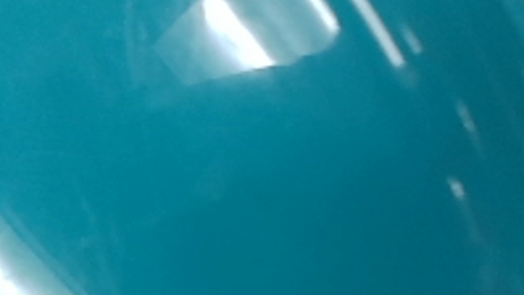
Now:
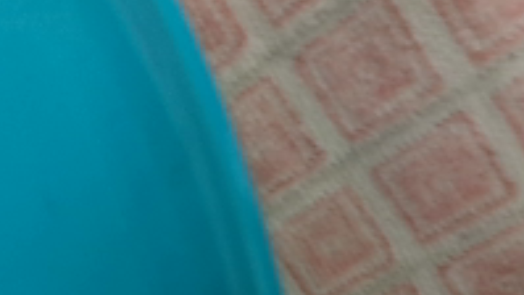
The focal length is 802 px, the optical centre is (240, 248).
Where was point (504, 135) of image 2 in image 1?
out of view
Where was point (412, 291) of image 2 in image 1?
out of view
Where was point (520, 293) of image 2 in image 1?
out of view
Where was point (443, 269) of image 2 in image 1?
out of view
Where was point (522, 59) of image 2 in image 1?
out of view
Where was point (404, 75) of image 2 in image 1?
out of view
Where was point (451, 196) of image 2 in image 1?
out of view
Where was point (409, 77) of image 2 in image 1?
out of view
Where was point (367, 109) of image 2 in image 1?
out of view
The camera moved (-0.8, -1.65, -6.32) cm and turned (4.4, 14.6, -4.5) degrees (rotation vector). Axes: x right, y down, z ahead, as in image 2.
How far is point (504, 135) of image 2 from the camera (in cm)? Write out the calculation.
Match in image 1: out of view, so can't triangulate
Depth by eye ≈ 12.7 cm
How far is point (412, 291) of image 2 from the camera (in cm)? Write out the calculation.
Match in image 1: out of view, so can't triangulate
Depth by eye ≈ 13.8 cm
